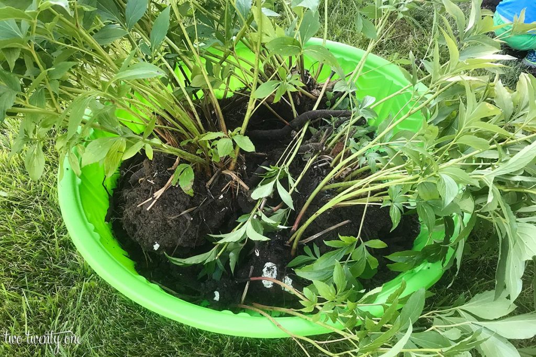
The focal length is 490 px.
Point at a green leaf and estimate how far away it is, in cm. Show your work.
Pixel: (488, 306)
Edge pixels: (457, 307), (515, 307)
Span in pixels = 515 - 457 = 58 px
Actual span ≈ 11.3 cm
Distance from the camera = focal length · actual span / span in pixels = 490 · 11.3 / 58 = 95.5 cm
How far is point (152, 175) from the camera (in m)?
1.316
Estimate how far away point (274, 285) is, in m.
1.244
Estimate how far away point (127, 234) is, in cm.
136.4
